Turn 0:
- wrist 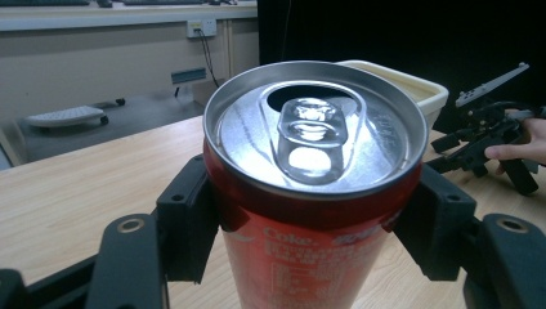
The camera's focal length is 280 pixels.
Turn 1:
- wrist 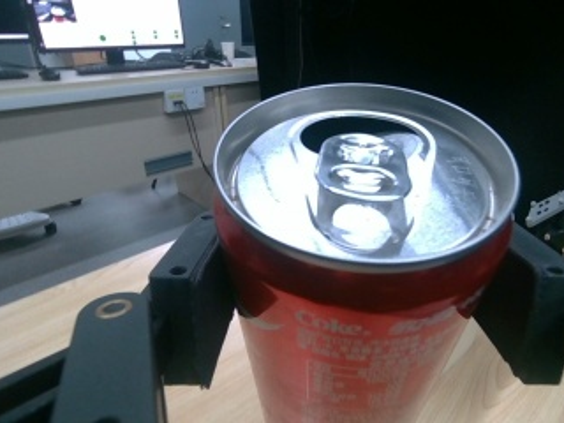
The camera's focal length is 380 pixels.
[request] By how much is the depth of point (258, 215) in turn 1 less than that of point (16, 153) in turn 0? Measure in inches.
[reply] 45.4
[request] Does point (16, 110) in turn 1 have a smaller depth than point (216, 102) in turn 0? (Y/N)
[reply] N.
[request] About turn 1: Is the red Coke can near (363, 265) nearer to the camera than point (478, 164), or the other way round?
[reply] red Coke can near (363, 265)
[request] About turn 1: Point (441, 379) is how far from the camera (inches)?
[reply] 13.6
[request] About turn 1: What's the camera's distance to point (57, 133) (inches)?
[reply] 53.6
